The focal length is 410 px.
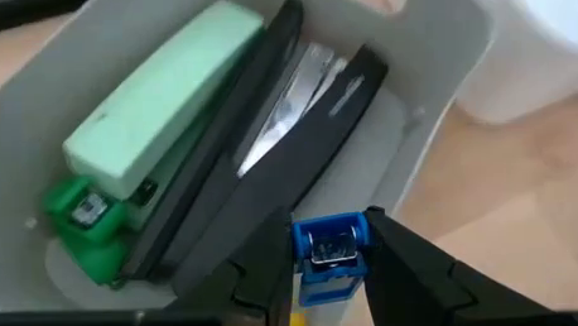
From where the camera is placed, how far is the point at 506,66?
19.2cm

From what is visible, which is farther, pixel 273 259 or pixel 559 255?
pixel 559 255

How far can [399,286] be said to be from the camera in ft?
0.253

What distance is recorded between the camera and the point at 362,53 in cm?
19.9

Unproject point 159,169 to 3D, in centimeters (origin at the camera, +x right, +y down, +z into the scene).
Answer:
(-5.2, 0.3, 16.3)

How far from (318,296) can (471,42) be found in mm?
121

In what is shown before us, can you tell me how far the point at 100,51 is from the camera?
0.500 ft

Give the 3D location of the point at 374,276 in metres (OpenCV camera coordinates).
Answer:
(0.019, 0.025, 0.091)

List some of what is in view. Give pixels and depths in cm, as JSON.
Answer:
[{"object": "green stapler", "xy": [164, 96], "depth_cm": 16.0}, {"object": "grey bin", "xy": [434, 58], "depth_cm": 18.1}, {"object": "black stapler", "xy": [258, 147], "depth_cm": 18.0}, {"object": "small blue stapler remover", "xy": [330, 253], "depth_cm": 9.4}]

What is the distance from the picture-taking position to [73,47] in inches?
5.67

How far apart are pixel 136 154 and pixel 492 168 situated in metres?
0.183

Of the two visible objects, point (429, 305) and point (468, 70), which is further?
point (468, 70)

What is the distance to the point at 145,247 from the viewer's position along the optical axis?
0.152 metres

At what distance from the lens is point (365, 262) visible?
0.096m

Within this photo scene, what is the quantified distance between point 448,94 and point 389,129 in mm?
52

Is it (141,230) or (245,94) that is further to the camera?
(245,94)

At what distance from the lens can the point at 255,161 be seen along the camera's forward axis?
0.579 feet

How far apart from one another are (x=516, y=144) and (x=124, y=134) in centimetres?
20.6
